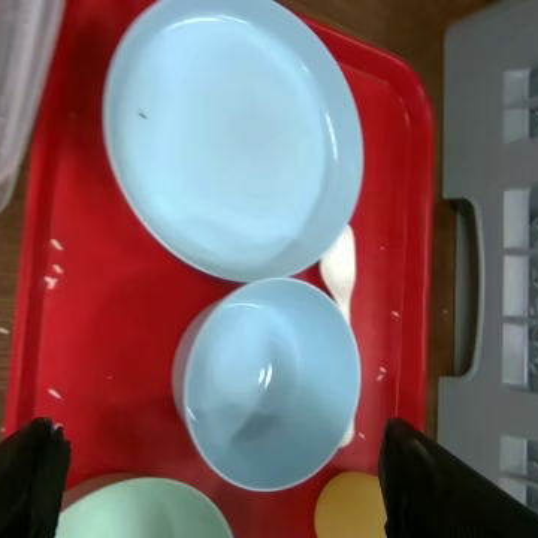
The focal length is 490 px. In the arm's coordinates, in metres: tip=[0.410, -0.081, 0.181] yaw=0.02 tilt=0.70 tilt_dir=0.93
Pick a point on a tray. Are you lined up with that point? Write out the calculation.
Tray: at (105, 319)
Going straight down, the gripper lands at: (60, 355)
Gap right in the picture ≈ 0.023 m
Gap up in the picture ≈ 0.020 m
Picture right, in the arm's axes = (cos(yaw), sin(yaw)) = (cos(0.02), sin(0.02)) = (1.000, 0.020)
Picture up, in the arm's axes = (-sin(yaw), cos(yaw)) = (-0.020, 1.000)
Move = gap right × picture right + gap up × picture up = 0.023 × (1.000, 0.020) + 0.020 × (-0.020, 1.000) = (0.023, 0.020) m
Goal = tip + move = (0.410, -0.081) + (0.023, 0.020) = (0.433, -0.061) m
Length of the move = √(0.023² + 0.020²) = 0.030 m
Lined up (within 0.02 m)? 0.030 ≥ 0.02, so no
